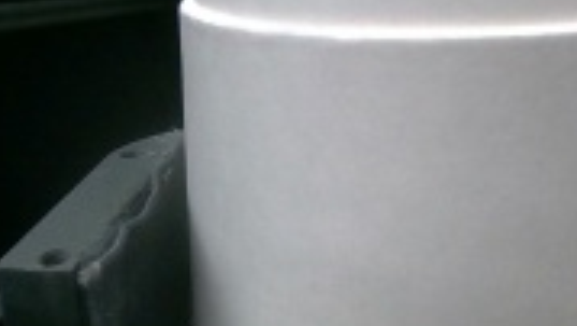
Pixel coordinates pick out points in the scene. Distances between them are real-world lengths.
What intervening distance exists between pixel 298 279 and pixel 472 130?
0.073ft

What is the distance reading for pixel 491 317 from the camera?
62mm

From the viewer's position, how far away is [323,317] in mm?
67

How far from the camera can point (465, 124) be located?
5.8 centimetres

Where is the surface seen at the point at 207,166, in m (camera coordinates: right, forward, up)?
(-0.008, 0.075, 0.000)

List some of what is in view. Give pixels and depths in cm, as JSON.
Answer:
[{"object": "top cup", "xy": [459, 217], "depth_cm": 6.0}]

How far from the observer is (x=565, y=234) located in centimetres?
6.0

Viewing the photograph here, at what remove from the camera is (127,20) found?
1.298m

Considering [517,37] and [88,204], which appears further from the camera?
[88,204]

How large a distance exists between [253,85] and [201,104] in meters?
0.010

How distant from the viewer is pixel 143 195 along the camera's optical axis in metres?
0.083

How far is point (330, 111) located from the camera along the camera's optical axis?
0.061m

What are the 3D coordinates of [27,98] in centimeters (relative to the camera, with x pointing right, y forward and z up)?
(-40.5, 117.3, 10.4)

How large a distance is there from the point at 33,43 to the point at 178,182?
3.792 feet

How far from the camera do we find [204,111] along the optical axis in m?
0.074
